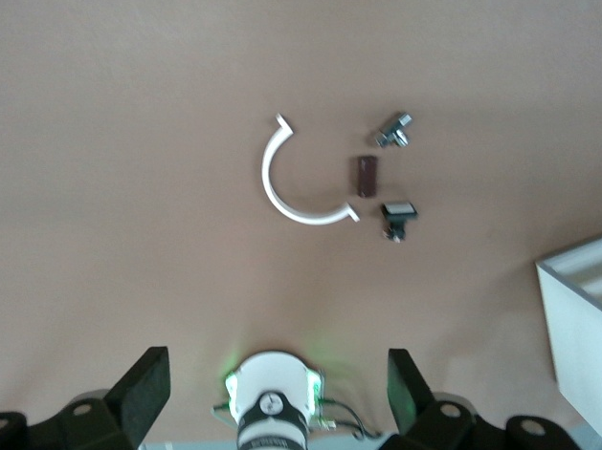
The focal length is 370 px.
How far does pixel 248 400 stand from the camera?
0.648 meters

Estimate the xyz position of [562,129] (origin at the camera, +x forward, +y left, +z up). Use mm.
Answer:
(572, -406, 149)

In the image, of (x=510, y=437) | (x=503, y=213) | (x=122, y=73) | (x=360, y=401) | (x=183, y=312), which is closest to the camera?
(x=510, y=437)

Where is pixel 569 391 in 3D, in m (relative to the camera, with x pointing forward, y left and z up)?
(0.732, -0.539, -0.334)

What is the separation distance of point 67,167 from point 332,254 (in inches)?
17.07

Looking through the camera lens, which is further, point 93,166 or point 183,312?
point 183,312

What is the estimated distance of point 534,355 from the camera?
2.514ft

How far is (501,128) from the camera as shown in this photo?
566mm

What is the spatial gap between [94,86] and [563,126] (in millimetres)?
694

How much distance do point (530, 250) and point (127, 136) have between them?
698 mm

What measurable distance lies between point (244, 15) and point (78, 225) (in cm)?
40.7

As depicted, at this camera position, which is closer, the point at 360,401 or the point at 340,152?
the point at 340,152

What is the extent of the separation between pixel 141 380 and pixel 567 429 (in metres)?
1.105

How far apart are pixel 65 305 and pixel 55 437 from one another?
65.6cm

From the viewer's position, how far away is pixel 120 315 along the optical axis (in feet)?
2.176

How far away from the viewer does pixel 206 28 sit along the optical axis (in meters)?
0.487

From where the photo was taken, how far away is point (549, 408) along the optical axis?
0.836 metres

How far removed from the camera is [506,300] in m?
0.703

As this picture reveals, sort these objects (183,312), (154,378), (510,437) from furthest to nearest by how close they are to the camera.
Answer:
(183,312) → (154,378) → (510,437)

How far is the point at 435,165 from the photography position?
0.584 metres

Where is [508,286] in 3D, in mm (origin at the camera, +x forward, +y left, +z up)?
(690, -390, -115)

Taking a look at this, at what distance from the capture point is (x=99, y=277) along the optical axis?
0.628 metres

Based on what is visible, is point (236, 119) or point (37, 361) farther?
point (37, 361)
